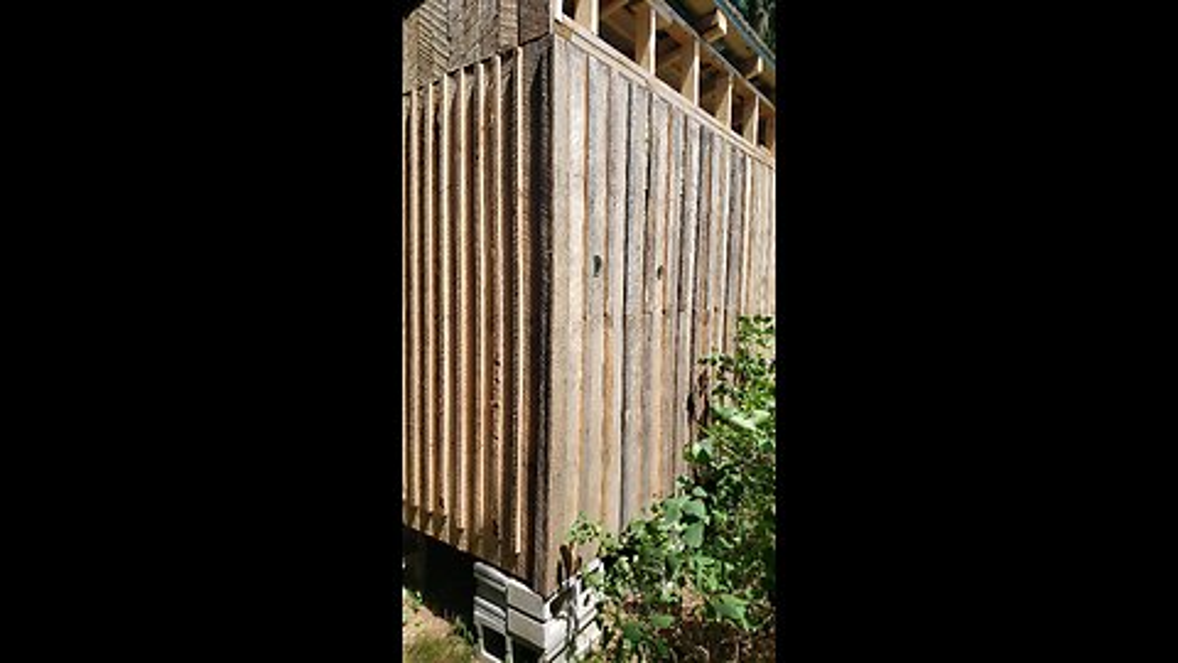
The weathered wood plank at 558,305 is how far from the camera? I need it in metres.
The camera is 3.06 meters from the weathered wood plank at 558,305.
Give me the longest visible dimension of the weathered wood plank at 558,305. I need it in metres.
About 2.40 meters.
